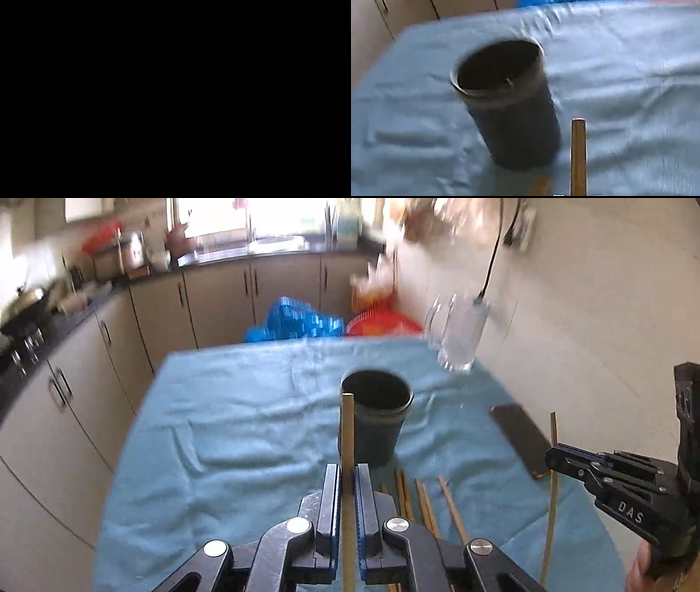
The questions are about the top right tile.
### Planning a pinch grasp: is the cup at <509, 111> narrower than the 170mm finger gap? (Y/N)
Y

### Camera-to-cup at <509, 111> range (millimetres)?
The depth is 272mm.

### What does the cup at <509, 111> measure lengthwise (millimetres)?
Best guess, 125mm.

